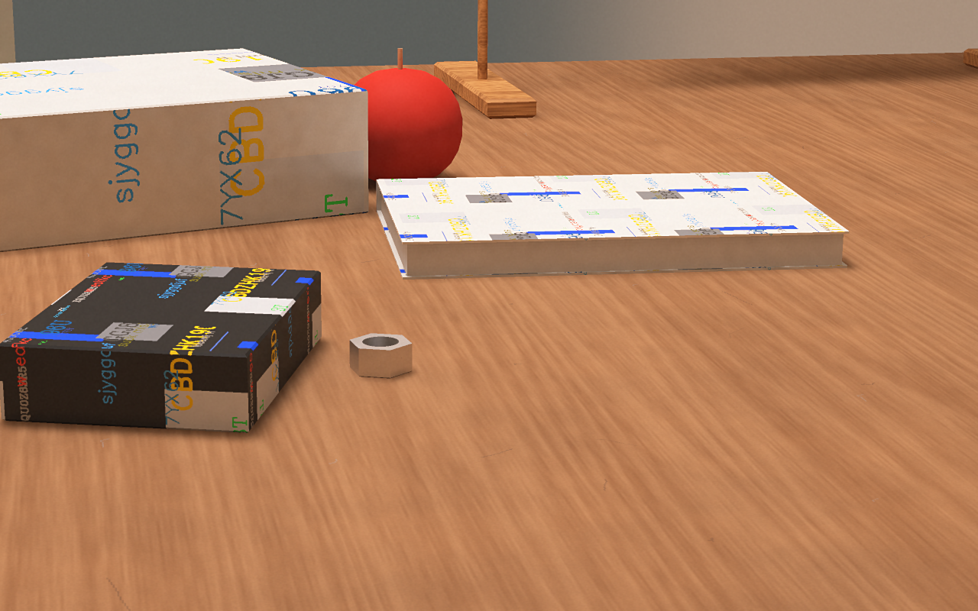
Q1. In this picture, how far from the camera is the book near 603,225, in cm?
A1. 84.1

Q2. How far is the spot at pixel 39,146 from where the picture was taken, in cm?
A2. 85.0

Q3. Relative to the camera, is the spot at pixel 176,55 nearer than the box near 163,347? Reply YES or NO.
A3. NO

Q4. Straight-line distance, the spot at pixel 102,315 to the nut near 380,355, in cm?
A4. 9.5

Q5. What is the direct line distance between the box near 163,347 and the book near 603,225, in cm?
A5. 26.8

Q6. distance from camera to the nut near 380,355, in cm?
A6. 68.0

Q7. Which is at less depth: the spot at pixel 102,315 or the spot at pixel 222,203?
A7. spot at pixel 102,315

